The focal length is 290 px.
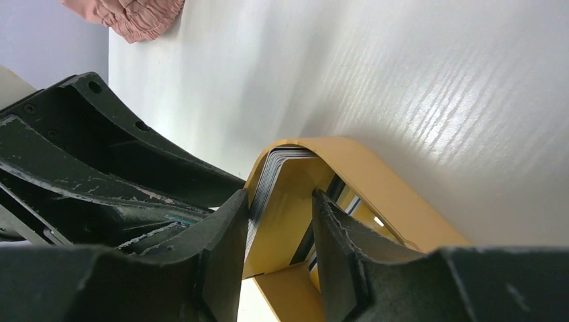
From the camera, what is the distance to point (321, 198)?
4.94 inches

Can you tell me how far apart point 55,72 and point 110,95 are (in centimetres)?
48.0

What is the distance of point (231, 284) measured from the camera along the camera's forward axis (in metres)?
0.095

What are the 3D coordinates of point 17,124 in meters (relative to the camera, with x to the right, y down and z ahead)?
(-0.114, -0.016, 0.124)

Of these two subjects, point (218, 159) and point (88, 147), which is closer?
point (88, 147)

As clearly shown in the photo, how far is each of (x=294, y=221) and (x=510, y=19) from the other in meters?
0.130

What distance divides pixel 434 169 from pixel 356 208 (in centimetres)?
4.5

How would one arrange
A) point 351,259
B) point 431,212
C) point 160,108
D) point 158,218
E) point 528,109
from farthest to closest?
point 160,108, point 158,218, point 431,212, point 528,109, point 351,259

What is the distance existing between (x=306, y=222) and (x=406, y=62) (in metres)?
0.100

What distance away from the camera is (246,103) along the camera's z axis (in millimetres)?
235

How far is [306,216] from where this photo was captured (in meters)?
0.168

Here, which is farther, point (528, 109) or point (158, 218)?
point (158, 218)

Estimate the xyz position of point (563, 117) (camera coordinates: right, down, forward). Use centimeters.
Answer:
(9.8, -1.6, 10.1)

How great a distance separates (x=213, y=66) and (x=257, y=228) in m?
0.173

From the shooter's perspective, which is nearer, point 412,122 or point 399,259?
point 399,259

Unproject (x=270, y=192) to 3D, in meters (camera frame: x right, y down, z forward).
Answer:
(-0.006, 0.015, 0.141)

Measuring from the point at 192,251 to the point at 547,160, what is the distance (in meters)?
0.126

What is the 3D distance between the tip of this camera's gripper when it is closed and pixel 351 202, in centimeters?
4.2

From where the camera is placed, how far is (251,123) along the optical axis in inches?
9.19

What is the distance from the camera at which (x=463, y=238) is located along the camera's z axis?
12.7 cm

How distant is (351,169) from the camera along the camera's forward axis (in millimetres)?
129

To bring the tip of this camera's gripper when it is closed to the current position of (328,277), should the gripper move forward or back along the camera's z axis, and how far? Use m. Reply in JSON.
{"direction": "back", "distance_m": 0.055}

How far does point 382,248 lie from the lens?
0.243 ft

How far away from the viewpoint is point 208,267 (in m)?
0.067

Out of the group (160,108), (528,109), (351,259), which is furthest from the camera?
(160,108)

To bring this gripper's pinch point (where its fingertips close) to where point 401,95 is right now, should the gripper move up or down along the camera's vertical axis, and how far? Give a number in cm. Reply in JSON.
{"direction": "up", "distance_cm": 4.9}

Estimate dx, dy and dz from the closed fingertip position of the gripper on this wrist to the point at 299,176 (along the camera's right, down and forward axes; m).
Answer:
(0.010, -0.009, -0.005)
